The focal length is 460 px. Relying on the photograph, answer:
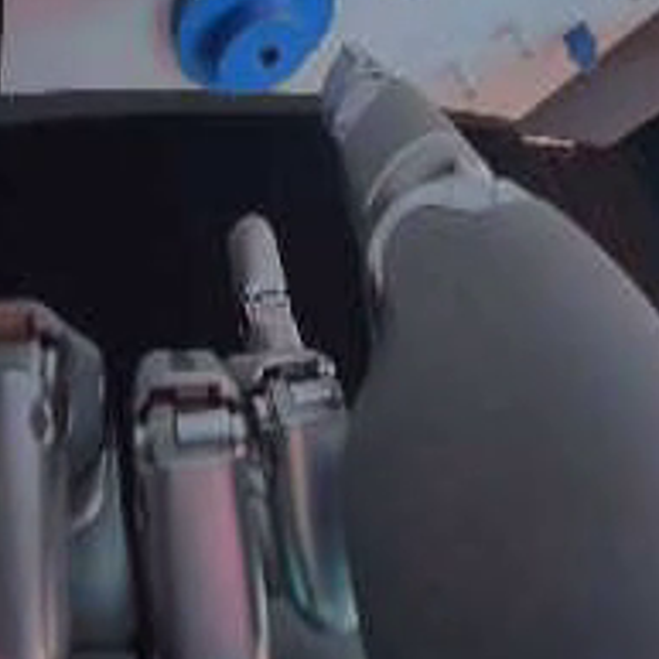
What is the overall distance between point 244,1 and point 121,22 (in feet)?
0.146

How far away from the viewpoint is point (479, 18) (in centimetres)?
21.8

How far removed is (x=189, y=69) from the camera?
0.518 ft

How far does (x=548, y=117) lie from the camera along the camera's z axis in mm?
409

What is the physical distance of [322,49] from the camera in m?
0.198

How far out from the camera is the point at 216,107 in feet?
0.693

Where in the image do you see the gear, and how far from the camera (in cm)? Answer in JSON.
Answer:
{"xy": [254, 8], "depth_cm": 14.0}

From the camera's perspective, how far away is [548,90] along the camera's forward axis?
1.128 ft

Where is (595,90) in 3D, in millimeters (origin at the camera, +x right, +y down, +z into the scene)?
(260, -190, 381)

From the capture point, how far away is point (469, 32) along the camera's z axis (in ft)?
0.746

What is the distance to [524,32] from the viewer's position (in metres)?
0.245

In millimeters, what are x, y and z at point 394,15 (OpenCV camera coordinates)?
(28, -119, 196)
